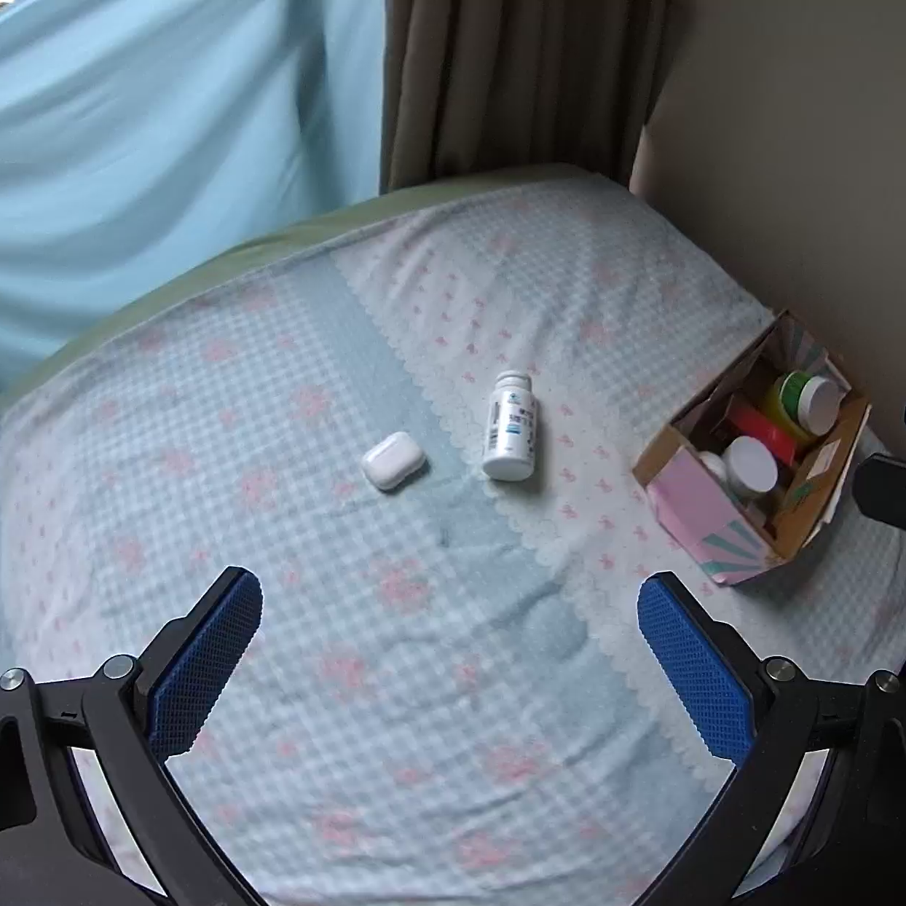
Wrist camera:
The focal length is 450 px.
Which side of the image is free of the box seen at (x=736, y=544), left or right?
left

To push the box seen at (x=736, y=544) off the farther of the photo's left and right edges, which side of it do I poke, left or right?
right

